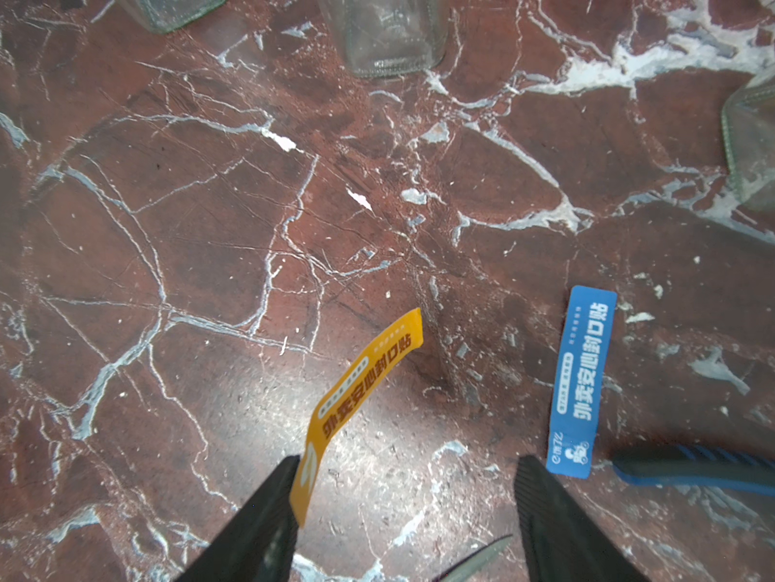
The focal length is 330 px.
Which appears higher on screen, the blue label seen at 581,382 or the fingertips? The blue label seen at 581,382.
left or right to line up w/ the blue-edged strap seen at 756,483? Right.
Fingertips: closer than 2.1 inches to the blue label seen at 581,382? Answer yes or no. No.
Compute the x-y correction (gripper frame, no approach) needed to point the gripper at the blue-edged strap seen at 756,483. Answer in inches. Right 5.3 inches, down 1.2 inches.
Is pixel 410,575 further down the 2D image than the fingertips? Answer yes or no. Yes.
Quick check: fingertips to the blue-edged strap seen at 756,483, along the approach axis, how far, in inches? Around 0.8 inches.
